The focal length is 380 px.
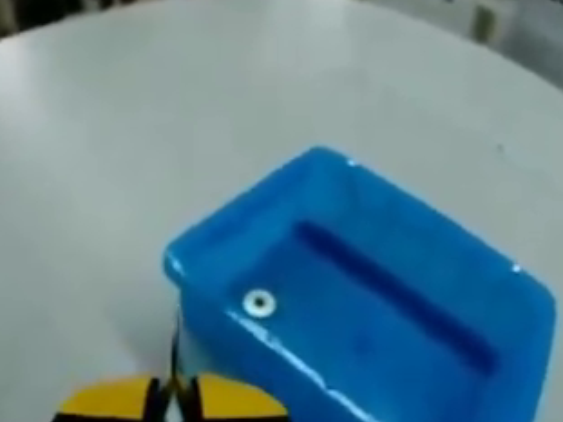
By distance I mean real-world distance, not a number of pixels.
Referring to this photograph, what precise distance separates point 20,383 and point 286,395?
12.2 cm

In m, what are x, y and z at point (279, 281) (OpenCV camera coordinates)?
(0.000, 0.039, 0.211)

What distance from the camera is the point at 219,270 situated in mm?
190

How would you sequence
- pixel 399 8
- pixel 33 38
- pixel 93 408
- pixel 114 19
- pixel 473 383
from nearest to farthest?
pixel 93 408 → pixel 473 383 → pixel 33 38 → pixel 114 19 → pixel 399 8

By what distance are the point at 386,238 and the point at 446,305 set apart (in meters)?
0.05

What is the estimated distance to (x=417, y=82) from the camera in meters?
0.49

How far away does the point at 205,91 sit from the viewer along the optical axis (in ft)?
1.22

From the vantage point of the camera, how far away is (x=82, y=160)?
26.4 centimetres

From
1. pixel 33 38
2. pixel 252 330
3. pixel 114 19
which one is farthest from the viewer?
pixel 114 19

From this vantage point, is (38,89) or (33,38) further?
(33,38)

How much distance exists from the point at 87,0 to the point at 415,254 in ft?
7.44

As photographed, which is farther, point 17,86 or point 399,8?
point 399,8

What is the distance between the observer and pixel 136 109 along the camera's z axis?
33.2 cm

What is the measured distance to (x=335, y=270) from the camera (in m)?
0.22

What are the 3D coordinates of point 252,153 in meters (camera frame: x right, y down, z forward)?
(-0.023, -0.046, 0.304)

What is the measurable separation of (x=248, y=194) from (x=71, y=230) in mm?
118

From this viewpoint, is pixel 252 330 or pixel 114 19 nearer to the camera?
pixel 252 330

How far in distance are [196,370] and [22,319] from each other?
0.312 feet

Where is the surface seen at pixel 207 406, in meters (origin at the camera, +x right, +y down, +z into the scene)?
(-0.016, 0.049, 0.086)

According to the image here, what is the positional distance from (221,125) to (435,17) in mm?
2290

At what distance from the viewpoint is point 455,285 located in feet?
0.65

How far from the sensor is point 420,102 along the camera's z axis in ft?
1.44

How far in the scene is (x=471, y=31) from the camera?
1.97 meters
